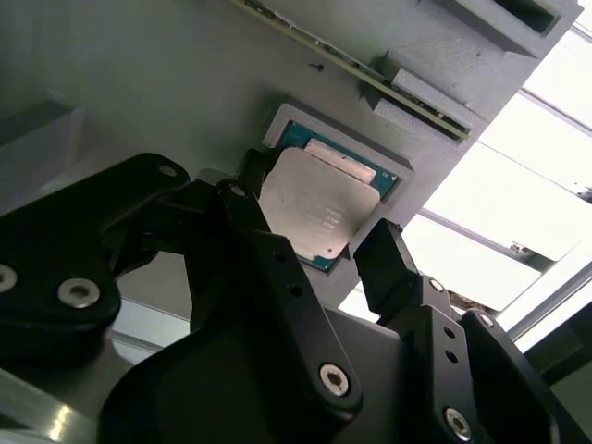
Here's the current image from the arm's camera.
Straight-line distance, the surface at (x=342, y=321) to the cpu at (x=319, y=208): 2.5 inches.
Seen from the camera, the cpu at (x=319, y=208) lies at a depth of 5.7 inches.
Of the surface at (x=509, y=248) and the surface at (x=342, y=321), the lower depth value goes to the surface at (x=342, y=321).
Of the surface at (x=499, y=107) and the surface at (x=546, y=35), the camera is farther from the surface at (x=499, y=107).
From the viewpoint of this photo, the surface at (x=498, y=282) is 7.4 inches away.
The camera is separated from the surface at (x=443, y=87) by 5.2 inches.
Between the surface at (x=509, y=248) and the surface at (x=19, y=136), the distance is 8.2 inches.
